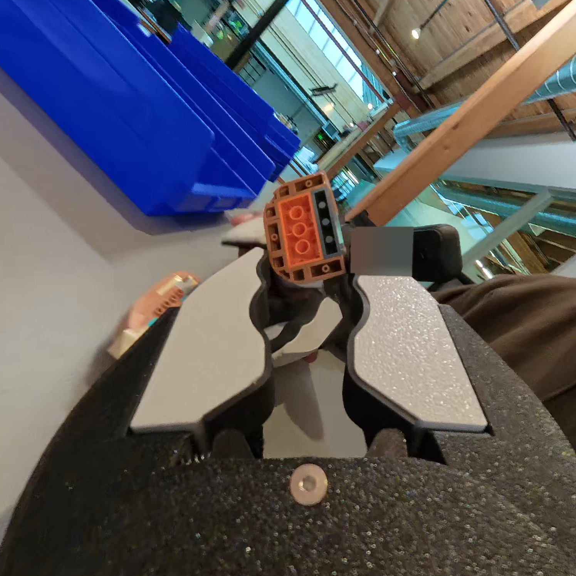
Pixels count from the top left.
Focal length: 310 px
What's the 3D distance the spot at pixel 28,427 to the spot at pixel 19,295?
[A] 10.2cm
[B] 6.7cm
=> B
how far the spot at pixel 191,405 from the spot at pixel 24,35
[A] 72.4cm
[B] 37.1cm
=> B
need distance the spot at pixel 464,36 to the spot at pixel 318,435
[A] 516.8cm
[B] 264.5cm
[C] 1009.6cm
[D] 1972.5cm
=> A
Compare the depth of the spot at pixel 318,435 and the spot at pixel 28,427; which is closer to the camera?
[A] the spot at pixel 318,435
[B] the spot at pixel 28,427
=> B
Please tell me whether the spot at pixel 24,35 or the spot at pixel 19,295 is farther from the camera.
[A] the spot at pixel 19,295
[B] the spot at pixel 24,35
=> B
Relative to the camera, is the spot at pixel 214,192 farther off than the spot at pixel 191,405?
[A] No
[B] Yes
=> B
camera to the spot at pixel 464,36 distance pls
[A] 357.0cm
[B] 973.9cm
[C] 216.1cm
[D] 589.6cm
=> A
